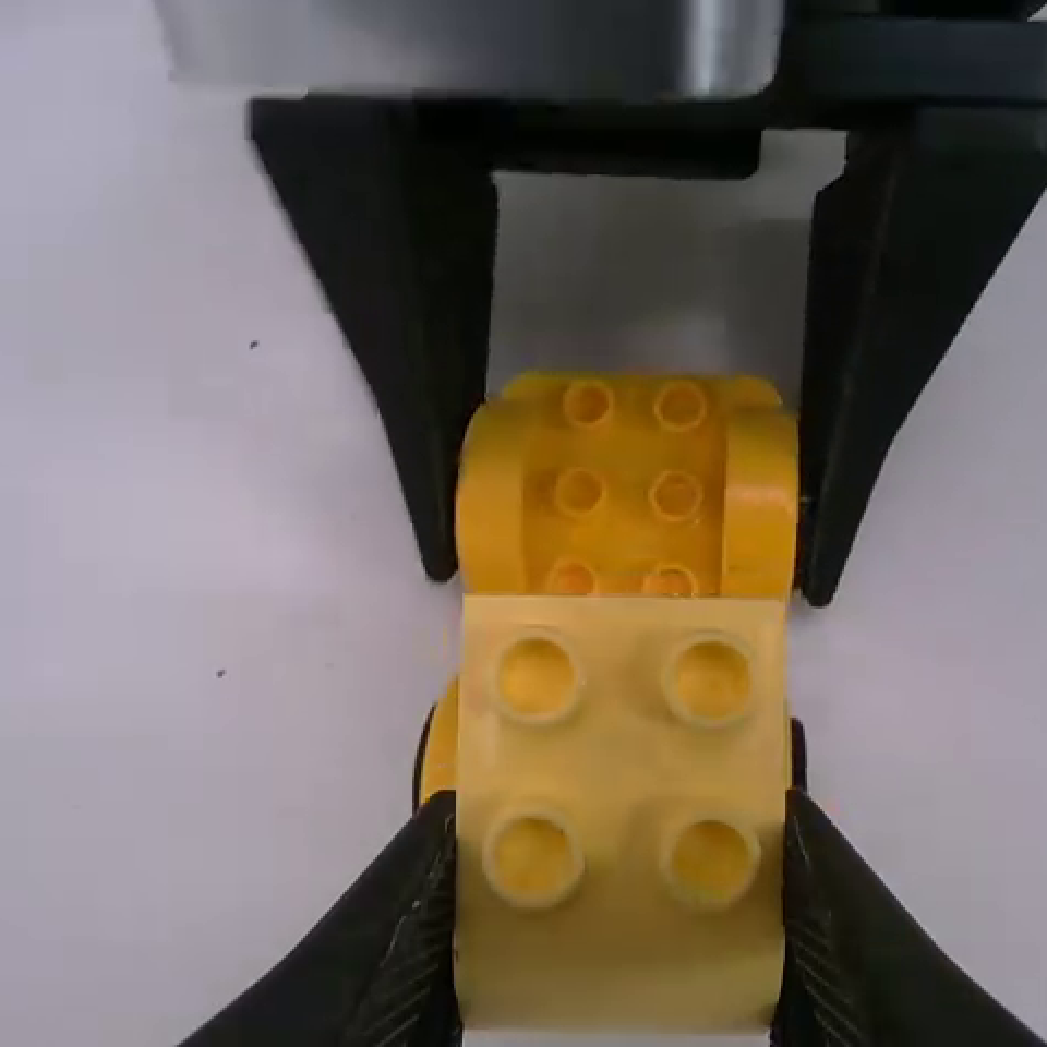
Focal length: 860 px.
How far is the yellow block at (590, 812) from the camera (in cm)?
8.5
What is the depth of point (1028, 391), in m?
0.167
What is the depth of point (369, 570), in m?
0.170
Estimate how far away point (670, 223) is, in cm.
18.3
